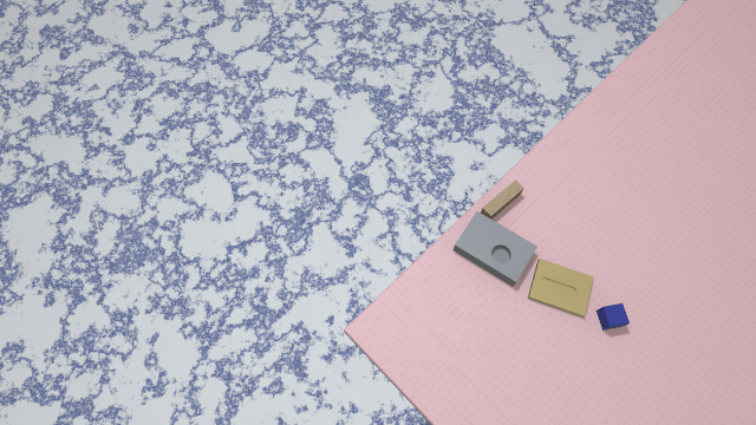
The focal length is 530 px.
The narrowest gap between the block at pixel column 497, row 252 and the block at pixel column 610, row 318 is 12 cm.
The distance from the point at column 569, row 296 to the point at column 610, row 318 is 6 cm.
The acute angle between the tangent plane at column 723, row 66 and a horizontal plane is 0 deg.
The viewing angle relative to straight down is 22 deg.
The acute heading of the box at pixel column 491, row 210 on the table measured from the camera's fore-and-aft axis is 51 deg.
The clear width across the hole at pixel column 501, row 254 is 3 cm.
